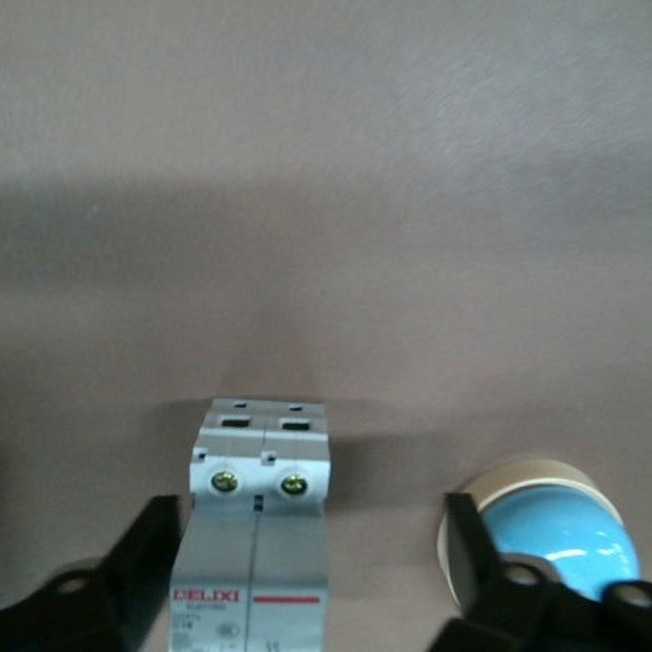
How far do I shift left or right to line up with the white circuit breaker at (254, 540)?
Left by 12 mm
